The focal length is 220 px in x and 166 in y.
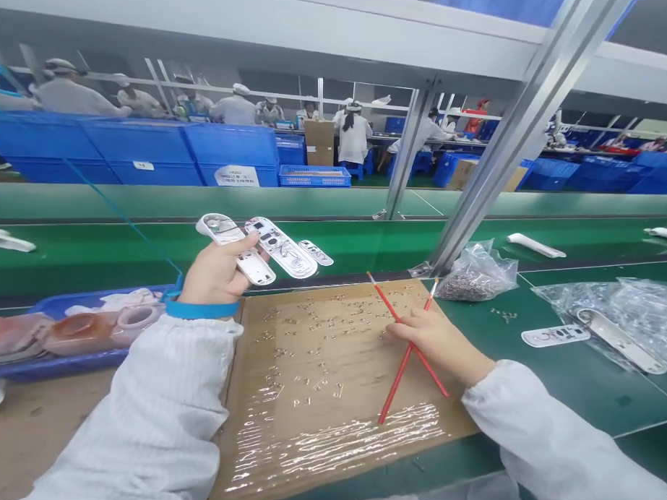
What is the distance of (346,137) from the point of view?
3210 millimetres

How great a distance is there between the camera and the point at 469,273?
1.361 feet

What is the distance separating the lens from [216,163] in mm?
1761

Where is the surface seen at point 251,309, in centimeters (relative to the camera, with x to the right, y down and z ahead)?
(-14.3, 14.2, 42.5)

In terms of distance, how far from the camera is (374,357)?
1.127 ft

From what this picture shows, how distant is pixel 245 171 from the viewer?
1.81 metres

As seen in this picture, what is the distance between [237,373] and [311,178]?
1890 mm

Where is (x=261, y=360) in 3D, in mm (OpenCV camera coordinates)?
(-102, 213, 346)

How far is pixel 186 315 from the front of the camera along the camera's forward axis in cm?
23.8

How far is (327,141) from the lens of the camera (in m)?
2.76

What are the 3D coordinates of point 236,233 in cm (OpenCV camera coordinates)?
(-12.6, -2.9, 31.5)

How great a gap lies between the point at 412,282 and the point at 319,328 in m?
0.24

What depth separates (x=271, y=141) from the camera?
1.71 metres

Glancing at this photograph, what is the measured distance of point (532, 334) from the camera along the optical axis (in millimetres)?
375
